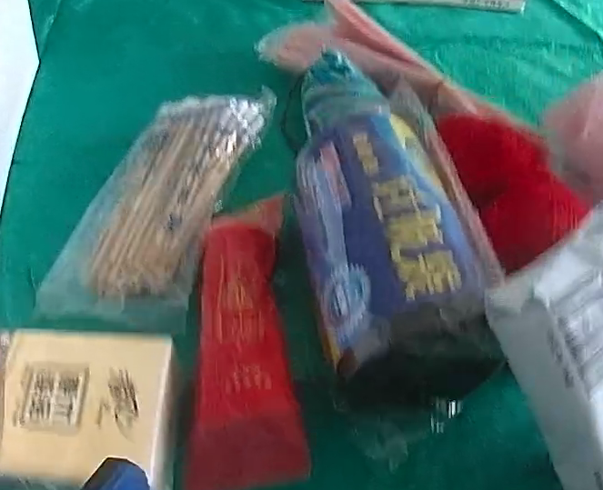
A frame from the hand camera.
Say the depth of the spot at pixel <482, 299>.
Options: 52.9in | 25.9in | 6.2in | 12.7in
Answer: 6.2in
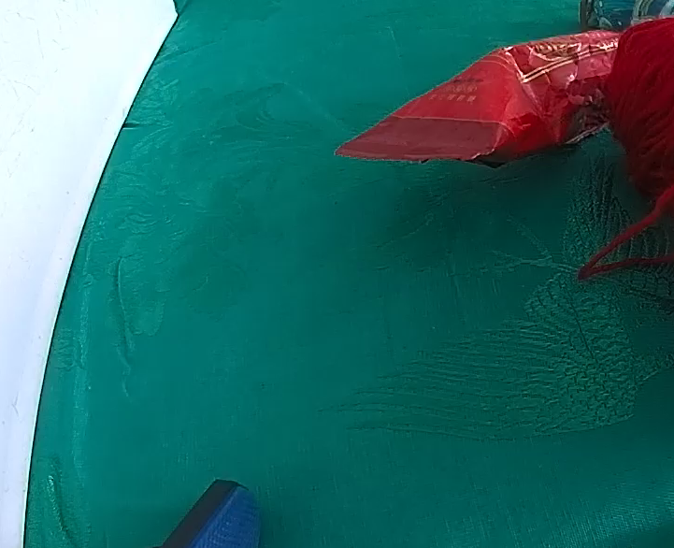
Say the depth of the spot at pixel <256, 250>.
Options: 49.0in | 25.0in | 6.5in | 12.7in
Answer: 6.5in
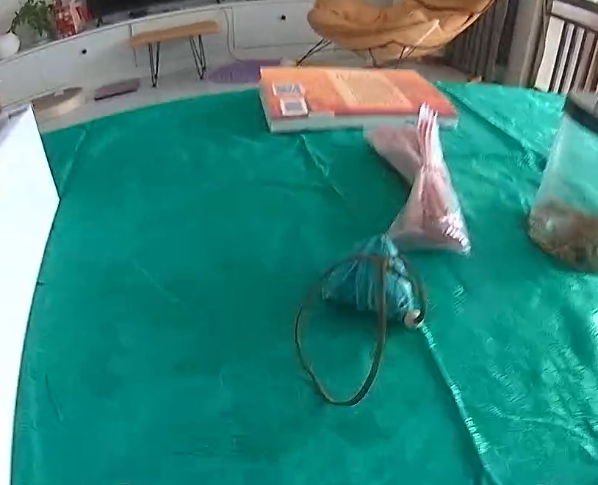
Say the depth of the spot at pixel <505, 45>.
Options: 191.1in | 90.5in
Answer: 90.5in
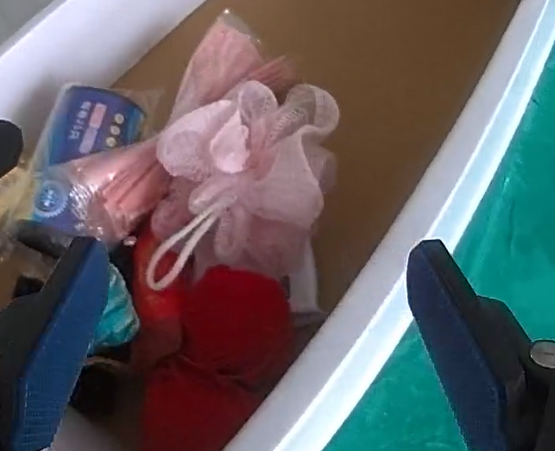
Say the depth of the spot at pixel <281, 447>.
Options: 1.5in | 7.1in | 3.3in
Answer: 7.1in
